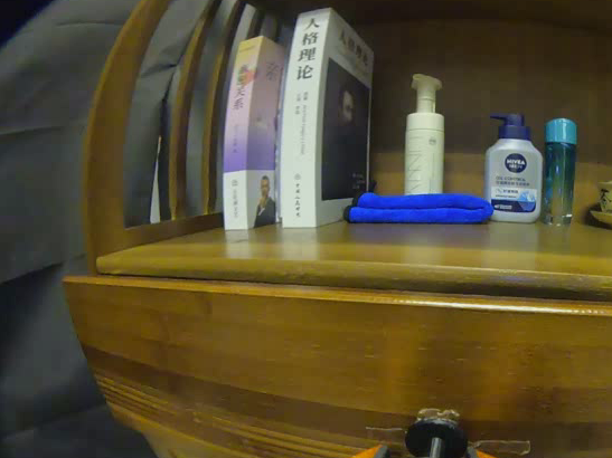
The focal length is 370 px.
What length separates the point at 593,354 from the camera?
0.101 meters

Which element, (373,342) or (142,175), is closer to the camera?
(373,342)

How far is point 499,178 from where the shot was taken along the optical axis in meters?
0.339

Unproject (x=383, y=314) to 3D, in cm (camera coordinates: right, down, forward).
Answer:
(3.0, 3.8, 13.8)

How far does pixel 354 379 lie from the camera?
14.7 cm

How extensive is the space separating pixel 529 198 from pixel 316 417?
0.318 meters

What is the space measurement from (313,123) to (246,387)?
24.8 cm

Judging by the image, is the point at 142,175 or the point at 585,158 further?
the point at 142,175

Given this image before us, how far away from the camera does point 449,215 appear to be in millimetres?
314

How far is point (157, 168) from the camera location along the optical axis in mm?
790

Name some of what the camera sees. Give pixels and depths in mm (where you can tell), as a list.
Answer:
- folded blue cloth (420, 208): 329 mm
- countertop (472, 263)
- teal bottle (559, 170): 323 mm
- white pump bottle (424, 137): 376 mm
- white-and-blue pump bottle (514, 171): 330 mm

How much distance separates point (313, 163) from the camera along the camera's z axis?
32.2cm

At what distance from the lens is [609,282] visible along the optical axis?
0.366 ft

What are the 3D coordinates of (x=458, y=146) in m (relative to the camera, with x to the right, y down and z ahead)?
(0.193, -0.135, 0.458)

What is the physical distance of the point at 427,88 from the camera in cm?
38.0

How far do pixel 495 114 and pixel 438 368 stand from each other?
0.339m

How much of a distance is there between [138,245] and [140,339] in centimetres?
11.2

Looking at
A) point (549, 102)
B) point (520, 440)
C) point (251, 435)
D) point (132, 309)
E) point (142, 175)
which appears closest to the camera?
point (520, 440)
